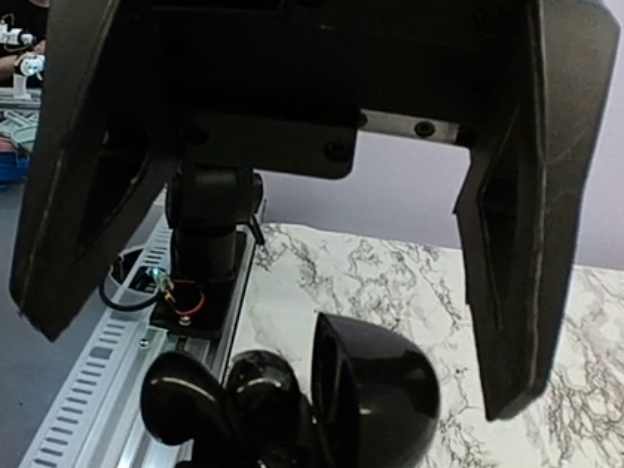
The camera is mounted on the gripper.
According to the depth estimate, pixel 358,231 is 0.754 m from the camera.
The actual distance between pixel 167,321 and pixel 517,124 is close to 0.414 m.
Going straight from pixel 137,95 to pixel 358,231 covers 0.658 m.
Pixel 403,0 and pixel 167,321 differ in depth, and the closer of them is pixel 403,0.
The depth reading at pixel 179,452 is 0.341 m.
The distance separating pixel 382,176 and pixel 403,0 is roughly 0.622 m.
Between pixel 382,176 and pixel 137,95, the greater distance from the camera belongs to pixel 382,176.
